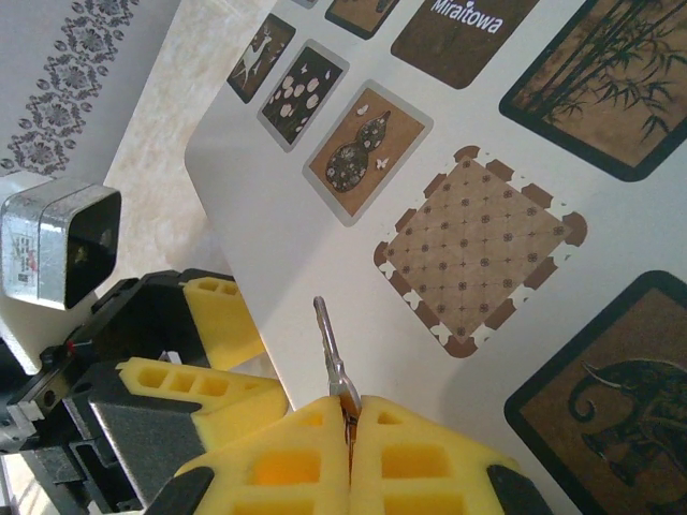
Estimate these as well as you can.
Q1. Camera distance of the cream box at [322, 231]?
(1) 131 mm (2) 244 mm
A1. 1

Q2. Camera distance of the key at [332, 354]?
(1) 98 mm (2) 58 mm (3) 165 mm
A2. 1

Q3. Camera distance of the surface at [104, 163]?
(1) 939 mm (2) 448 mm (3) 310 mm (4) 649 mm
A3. 4

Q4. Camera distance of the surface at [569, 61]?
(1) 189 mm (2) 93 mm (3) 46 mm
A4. 2

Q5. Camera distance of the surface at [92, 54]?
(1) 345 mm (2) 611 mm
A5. 2

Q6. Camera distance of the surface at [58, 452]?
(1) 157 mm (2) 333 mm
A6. 1

